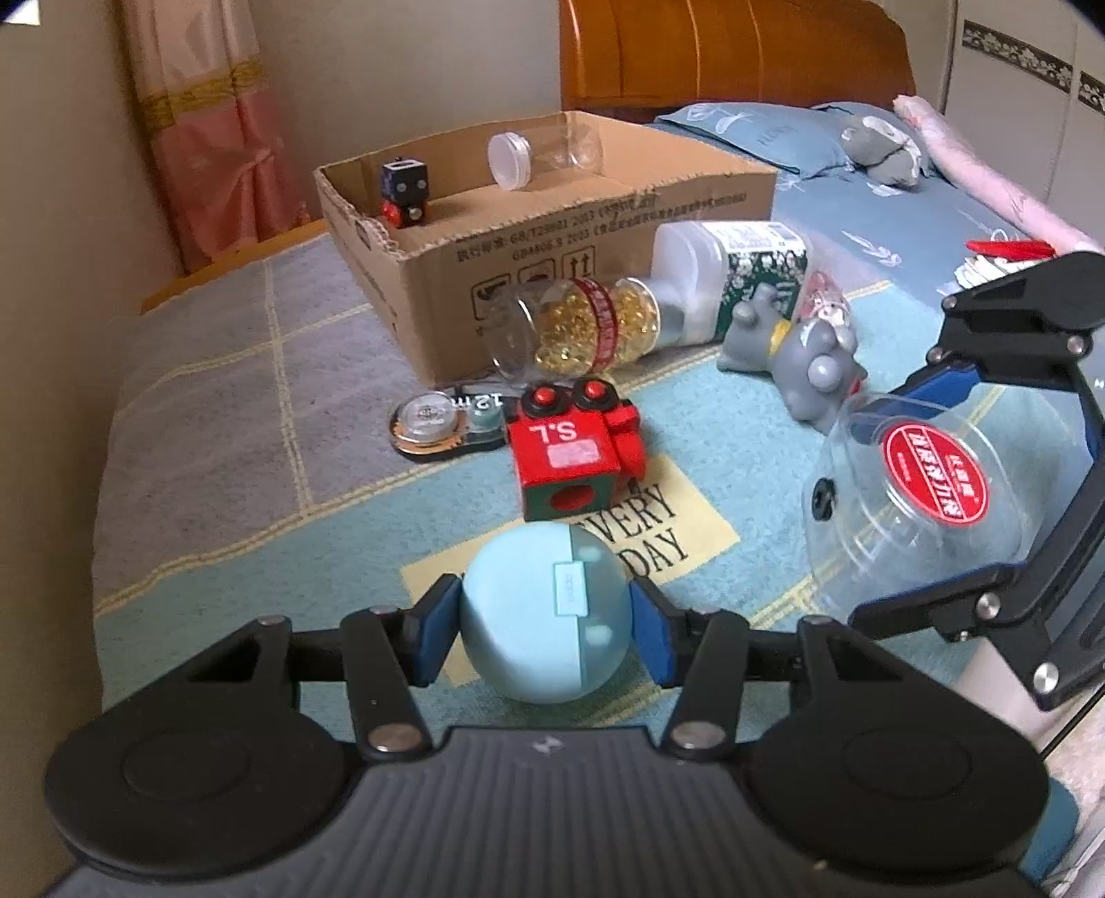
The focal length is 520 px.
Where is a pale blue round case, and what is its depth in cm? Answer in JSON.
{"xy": [546, 608], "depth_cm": 13.7}
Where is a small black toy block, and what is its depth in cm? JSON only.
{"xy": [405, 194], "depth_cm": 33.4}
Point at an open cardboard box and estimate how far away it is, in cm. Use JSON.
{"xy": [553, 235], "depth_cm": 21.9}
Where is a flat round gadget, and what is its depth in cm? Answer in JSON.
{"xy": [443, 425], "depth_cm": 21.9}
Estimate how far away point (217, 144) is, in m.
0.583
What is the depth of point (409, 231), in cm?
35.5
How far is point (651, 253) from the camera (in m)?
0.260
